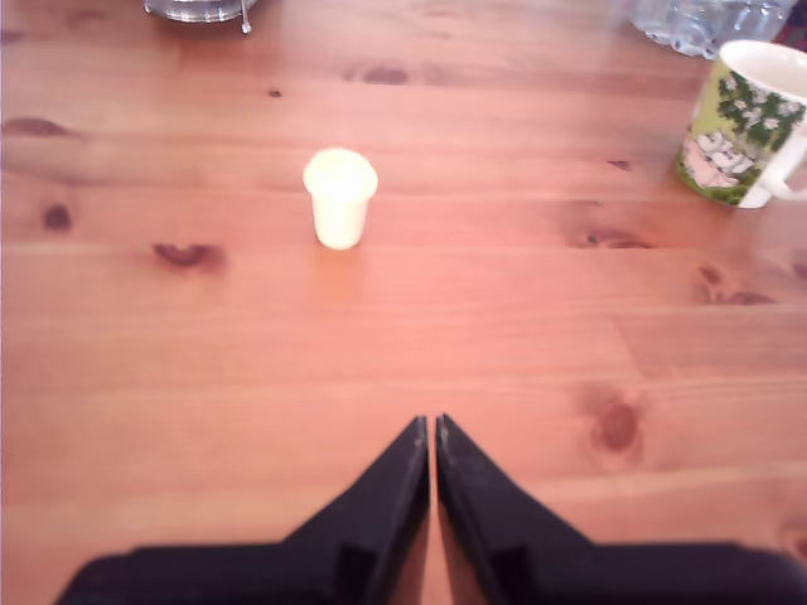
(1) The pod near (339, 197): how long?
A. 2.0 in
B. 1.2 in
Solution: A.
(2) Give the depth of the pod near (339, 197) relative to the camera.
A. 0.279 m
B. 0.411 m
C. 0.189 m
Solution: A.
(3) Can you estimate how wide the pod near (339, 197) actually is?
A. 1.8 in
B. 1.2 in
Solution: B.
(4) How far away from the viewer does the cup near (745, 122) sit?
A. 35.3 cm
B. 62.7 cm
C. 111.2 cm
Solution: A.
